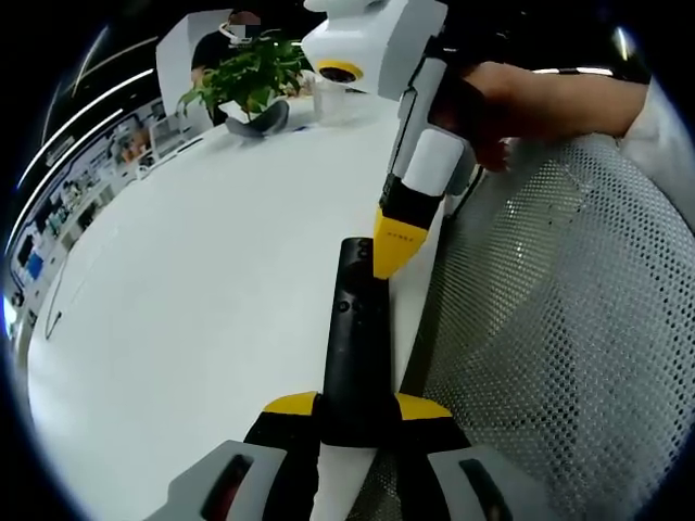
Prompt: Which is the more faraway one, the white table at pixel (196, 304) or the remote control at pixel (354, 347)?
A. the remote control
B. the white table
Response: B.

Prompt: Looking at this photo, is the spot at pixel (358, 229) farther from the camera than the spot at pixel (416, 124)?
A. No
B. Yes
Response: B.

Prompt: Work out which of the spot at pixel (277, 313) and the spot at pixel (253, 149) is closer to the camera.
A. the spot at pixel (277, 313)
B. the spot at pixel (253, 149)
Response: A.

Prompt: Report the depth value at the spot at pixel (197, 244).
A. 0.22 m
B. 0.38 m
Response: A.

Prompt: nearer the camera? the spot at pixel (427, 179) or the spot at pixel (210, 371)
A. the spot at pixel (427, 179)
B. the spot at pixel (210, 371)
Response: A.

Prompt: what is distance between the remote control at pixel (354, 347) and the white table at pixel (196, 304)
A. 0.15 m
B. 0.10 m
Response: A.

